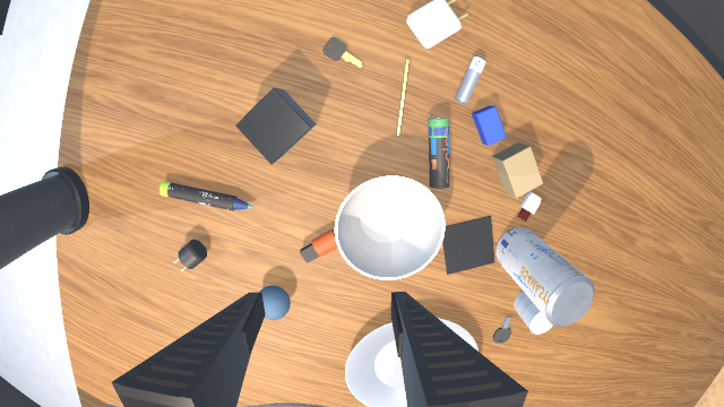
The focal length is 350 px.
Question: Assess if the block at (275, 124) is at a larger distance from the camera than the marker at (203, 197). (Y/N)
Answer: N

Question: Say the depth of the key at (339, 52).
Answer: 0.325 meters

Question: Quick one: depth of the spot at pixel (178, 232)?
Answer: 0.375 meters

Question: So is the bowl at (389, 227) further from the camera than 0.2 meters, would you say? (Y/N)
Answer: Y

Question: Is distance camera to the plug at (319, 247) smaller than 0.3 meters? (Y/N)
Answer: N

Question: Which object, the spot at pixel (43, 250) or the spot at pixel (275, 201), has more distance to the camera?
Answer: the spot at pixel (43, 250)

